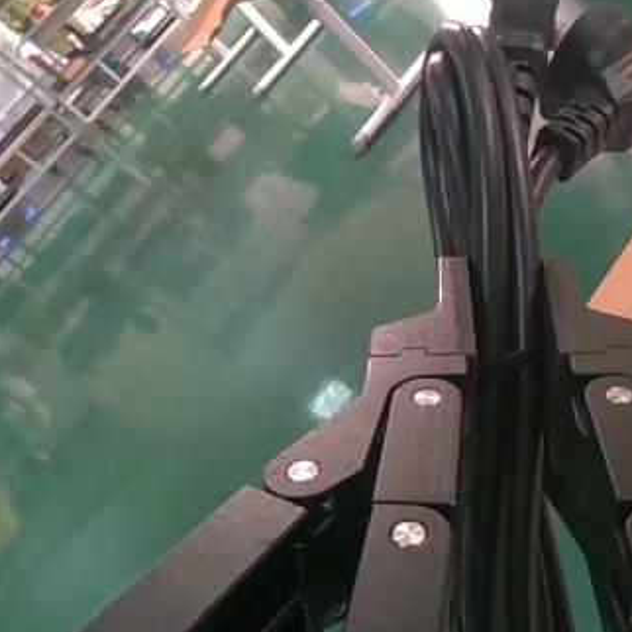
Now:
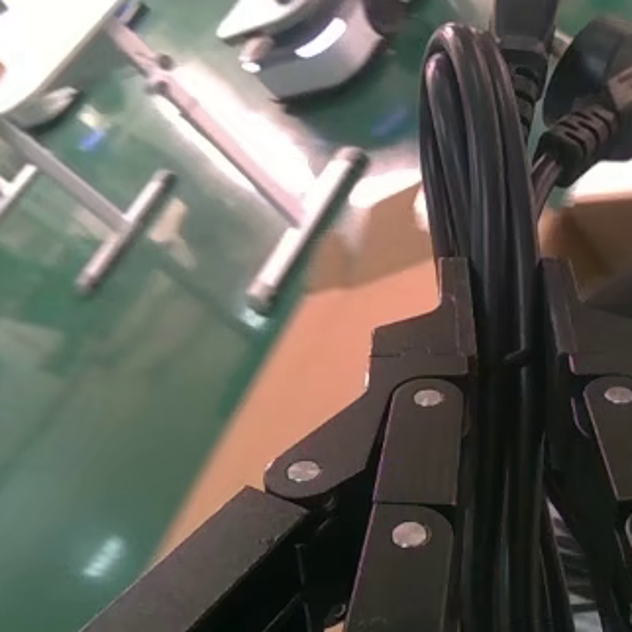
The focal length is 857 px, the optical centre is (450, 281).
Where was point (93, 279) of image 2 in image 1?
[367, 138]
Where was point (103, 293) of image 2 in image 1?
[371, 152]
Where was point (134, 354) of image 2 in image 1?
[401, 211]
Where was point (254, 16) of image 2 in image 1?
out of view
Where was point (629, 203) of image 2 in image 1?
out of view
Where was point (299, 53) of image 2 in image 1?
out of view
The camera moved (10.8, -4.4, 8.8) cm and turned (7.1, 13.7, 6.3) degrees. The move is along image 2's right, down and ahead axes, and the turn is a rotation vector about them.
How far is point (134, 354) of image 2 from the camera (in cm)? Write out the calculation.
Match in image 1: (401, 211)
Lens distortion: small
Without the rotation = (401, 211) rotated by (-7.1, -13.7, -6.3) degrees = (187, 335)
Shift in x = 187 - 134 = 53 px
Pixels from centre = 187 - 450 = -263 px
Depth = (focal length * move right - pixels from centre * move ahead) / shift = (857 * 10.8 - (-263) * 8.8) / 53 = (9255.6 - (-2314.4)) / 53 = 11570 / 53 = 218.3 cm
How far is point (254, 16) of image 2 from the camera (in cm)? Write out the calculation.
Match in image 1: out of view, so can't triangulate
Depth by eye: about 235.8 cm
